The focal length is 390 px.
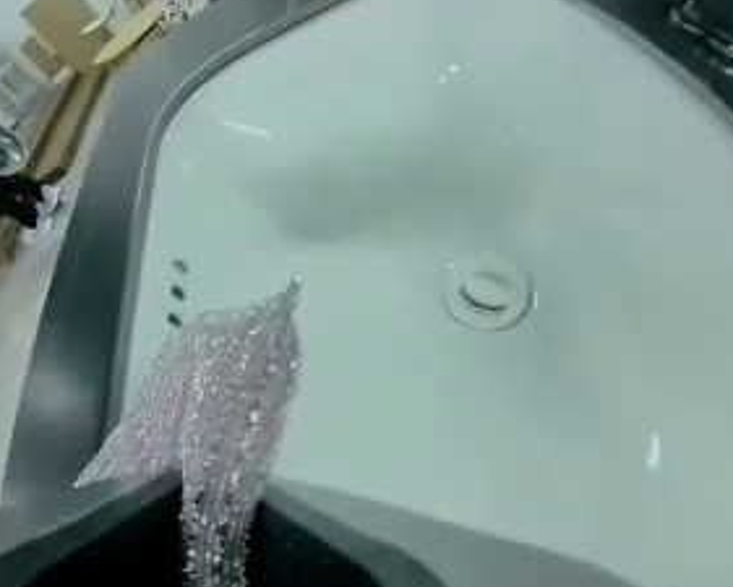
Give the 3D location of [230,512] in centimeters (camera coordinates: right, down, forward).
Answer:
(-2.8, 5.2, 8.1)

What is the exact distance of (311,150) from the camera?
1.072ft

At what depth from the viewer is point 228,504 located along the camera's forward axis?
8.1cm

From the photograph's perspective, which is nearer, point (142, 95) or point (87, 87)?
point (142, 95)

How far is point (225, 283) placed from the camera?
0.868 feet

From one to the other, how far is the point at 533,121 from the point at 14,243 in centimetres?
270.9

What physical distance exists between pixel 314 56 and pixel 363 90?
2.08 inches

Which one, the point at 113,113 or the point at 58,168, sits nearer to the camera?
the point at 113,113

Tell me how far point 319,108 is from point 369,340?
19.6 cm

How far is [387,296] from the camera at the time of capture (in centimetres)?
31.8

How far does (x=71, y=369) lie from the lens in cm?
17.4

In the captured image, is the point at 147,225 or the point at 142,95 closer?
the point at 147,225

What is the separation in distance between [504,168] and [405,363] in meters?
0.163

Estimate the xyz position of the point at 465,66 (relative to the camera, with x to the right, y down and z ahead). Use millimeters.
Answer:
(86, -172, 294)

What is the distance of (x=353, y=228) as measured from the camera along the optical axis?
334mm

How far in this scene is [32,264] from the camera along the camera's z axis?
160.0 centimetres

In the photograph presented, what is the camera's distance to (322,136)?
0.325m
